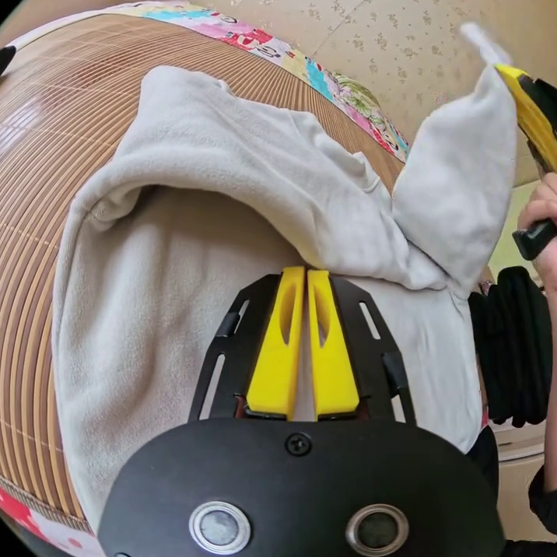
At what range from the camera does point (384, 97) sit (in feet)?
3.114

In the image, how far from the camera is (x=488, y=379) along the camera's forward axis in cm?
29.4

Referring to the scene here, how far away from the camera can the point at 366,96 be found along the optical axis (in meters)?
0.818

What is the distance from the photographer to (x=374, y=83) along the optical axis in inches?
35.18

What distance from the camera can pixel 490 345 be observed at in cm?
31.3

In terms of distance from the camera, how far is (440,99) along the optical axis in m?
0.827

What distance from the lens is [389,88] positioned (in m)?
0.892

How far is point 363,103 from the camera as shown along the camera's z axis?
797 millimetres

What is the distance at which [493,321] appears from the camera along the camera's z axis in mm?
315
